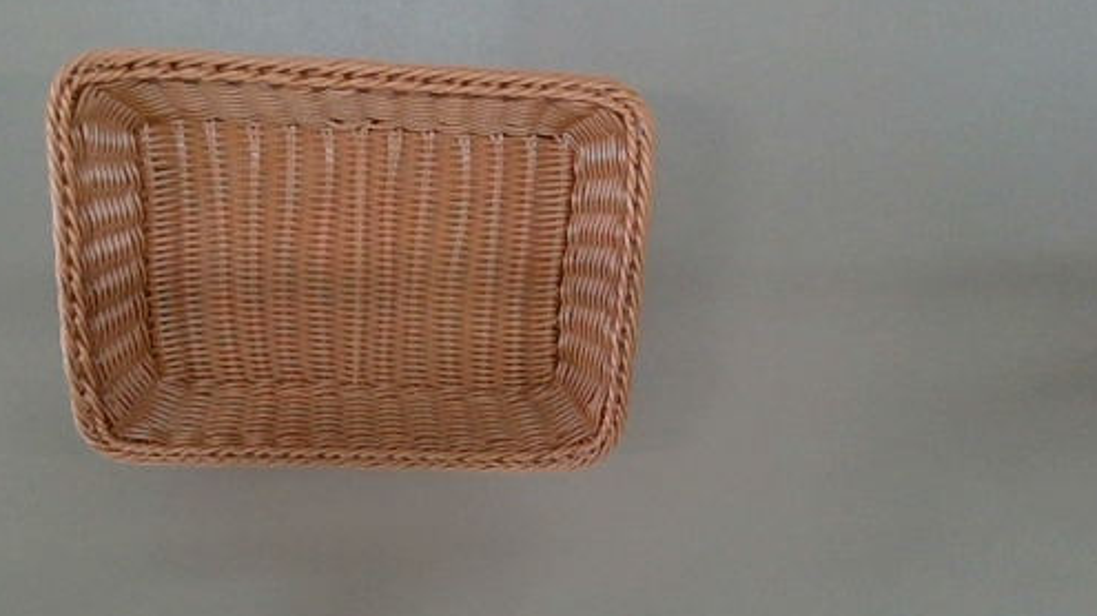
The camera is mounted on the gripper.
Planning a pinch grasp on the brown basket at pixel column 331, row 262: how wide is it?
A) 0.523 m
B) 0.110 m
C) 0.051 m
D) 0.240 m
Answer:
D) 0.240 m
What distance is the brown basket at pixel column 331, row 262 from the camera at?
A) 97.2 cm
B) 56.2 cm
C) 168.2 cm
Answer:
B) 56.2 cm
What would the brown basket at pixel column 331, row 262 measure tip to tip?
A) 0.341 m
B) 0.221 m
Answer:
A) 0.341 m
